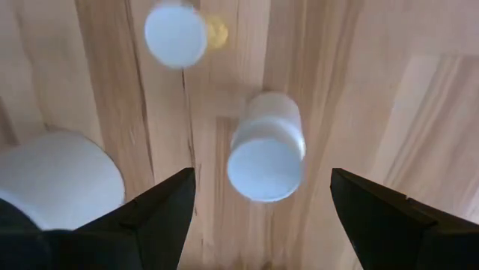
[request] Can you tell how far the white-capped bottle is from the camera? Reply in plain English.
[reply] 10.7 centimetres, roughly.
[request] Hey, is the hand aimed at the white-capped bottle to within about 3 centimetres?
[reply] yes
